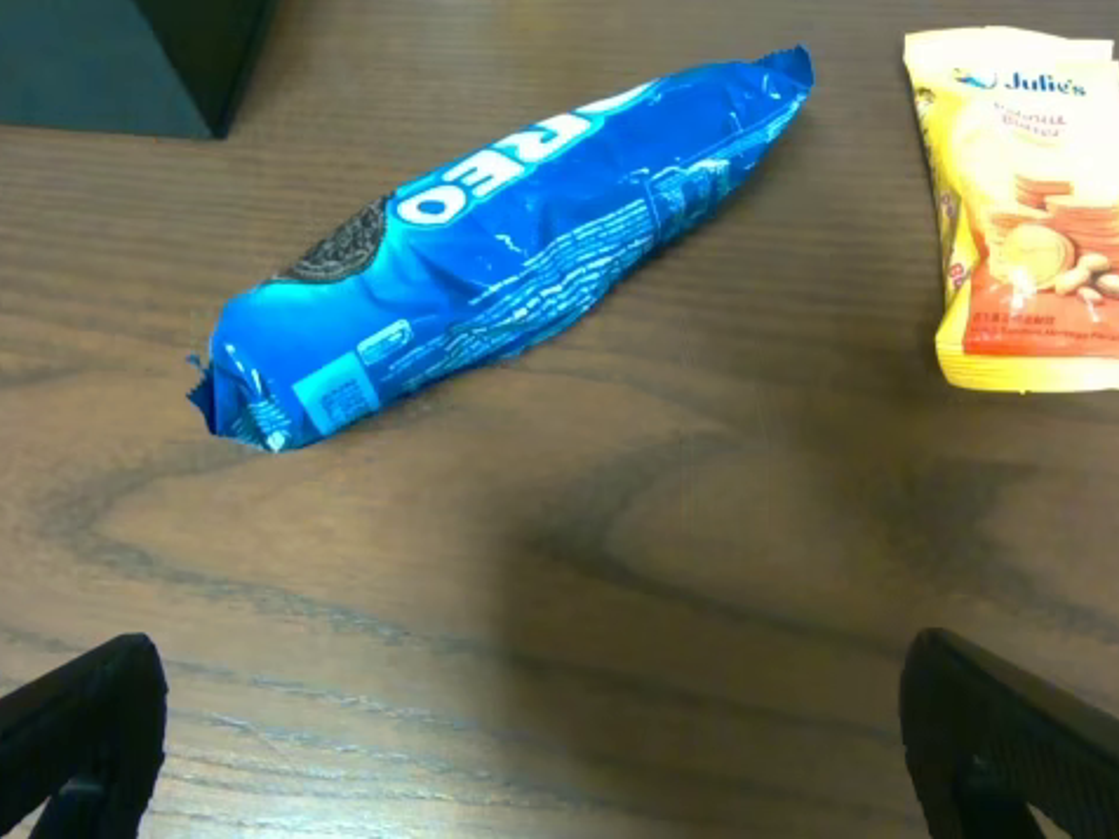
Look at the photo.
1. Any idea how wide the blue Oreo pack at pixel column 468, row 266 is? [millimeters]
My estimate is 52 millimeters.
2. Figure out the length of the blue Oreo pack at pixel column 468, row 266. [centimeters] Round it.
I'd put the blue Oreo pack at pixel column 468, row 266 at 17 centimeters.
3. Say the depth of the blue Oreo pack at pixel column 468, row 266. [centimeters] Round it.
19 centimeters or so.
